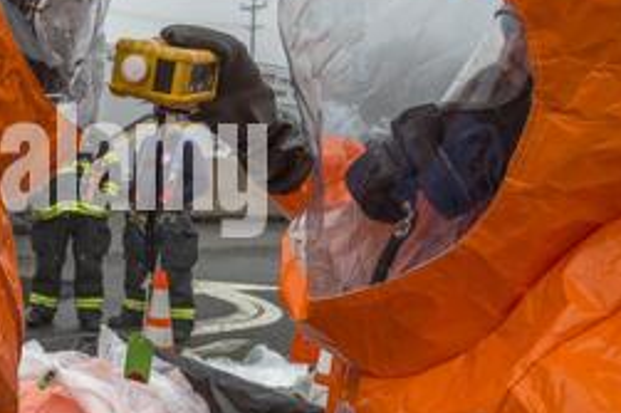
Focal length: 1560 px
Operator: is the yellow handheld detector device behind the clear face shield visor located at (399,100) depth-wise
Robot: yes
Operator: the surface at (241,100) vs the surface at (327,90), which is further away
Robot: the surface at (241,100)
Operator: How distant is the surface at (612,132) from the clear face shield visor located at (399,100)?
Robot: 21 centimetres
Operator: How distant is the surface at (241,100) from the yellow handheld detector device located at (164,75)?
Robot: 10 centimetres
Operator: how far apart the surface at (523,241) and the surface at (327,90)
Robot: 24 centimetres
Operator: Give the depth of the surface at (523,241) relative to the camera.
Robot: 107 centimetres
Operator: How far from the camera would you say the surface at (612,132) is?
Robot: 103 centimetres
